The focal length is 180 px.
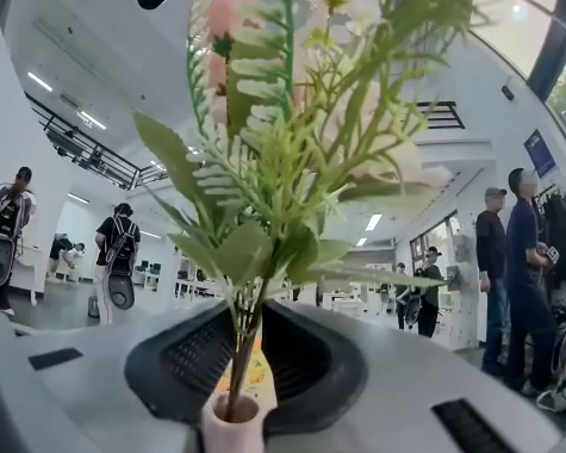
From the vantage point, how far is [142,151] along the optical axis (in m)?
4.726

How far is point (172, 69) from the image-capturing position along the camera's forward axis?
9.907ft

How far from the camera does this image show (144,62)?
8.492ft

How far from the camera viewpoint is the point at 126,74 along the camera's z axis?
265.1 centimetres

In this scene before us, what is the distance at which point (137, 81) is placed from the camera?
2.963m

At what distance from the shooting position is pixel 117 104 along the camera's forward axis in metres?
3.290

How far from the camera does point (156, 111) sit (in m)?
3.968

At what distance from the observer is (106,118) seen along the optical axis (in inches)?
140.20

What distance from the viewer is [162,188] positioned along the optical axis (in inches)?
128.10
